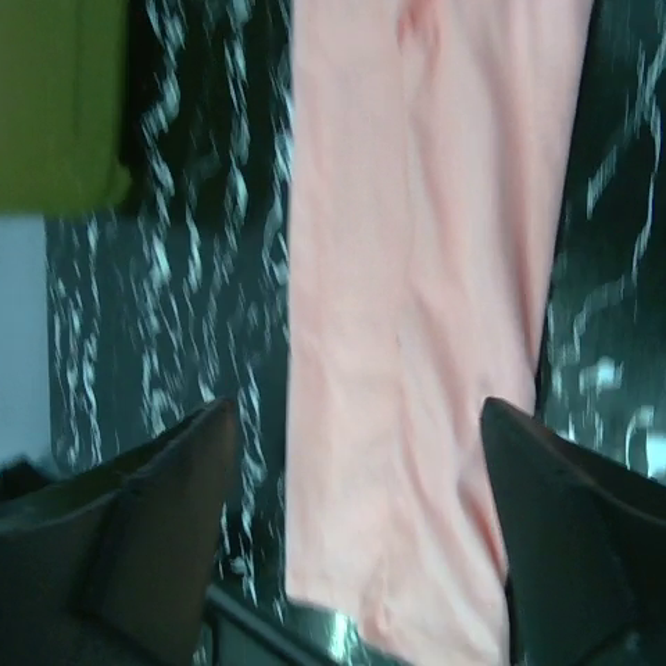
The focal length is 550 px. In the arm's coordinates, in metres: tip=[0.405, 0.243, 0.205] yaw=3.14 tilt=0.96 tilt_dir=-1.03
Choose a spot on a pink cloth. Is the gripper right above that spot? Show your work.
Pink cloth: pixel (433, 111)
Going straight down, the gripper lands at: (565, 345)
Error right in the image: about -0.077 m
Error up in the image: about 0.138 m
Image right, in the arm's axes = (cos(yaw), sin(yaw)) = (cos(3.14), sin(3.14)) = (-1.000, 0.002)
Image up, in the arm's axes = (-sin(yaw), cos(yaw)) = (-0.002, -1.000)
Move = error right * image right + error up * image up = -0.077 * (-1.000, 0.002) + 0.138 * (-0.002, -1.000) = (0.077, -0.138) m
Target = tip + move = (0.405, 0.243) + (0.077, -0.138) = (0.482, 0.105) m
Distance to move = sqrt(0.077^2 + (-0.138)^2) = 0.158 m
Lined up (within 0.02 m)? 0.158 >= 0.02, so no
